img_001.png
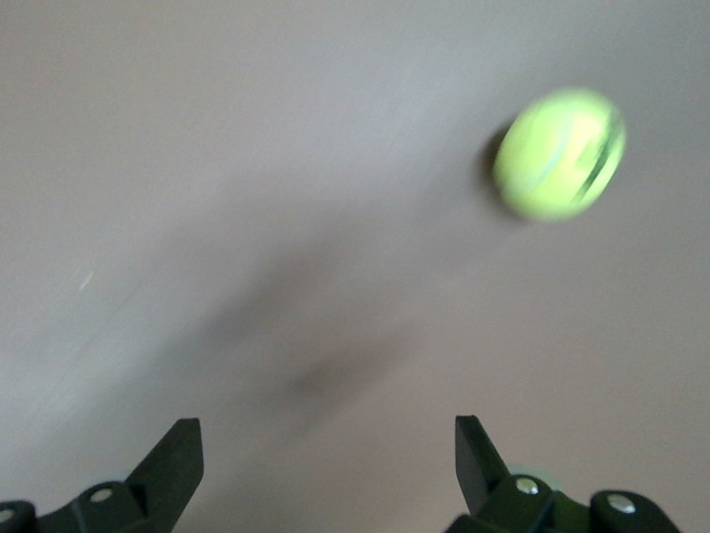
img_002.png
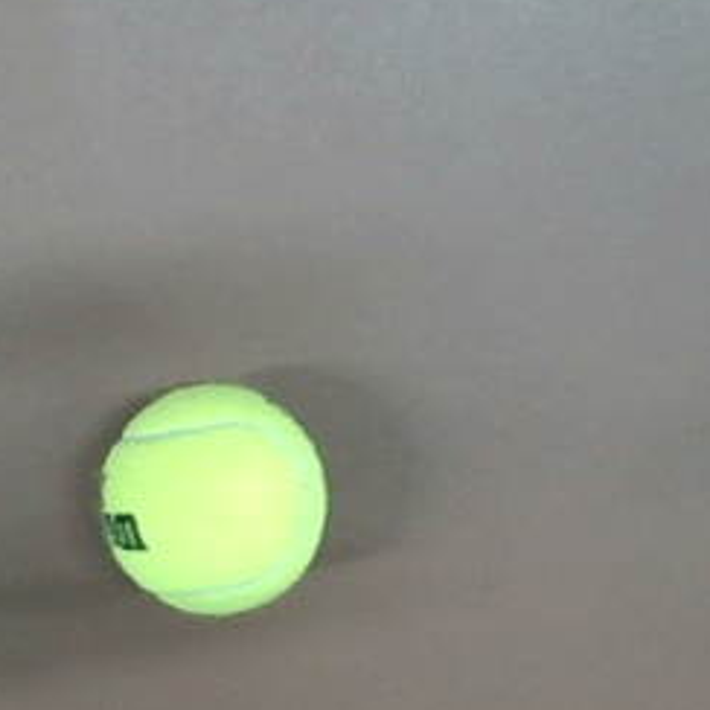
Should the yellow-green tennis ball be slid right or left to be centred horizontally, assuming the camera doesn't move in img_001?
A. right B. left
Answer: B
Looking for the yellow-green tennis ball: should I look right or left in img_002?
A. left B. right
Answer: A
